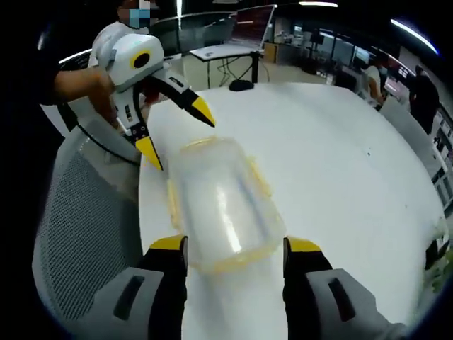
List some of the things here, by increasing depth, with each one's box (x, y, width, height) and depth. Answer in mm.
clear plastic container: [169, 138, 116, 135]; 222 mm
black computer mouse: [229, 80, 25, 11]; 497 mm

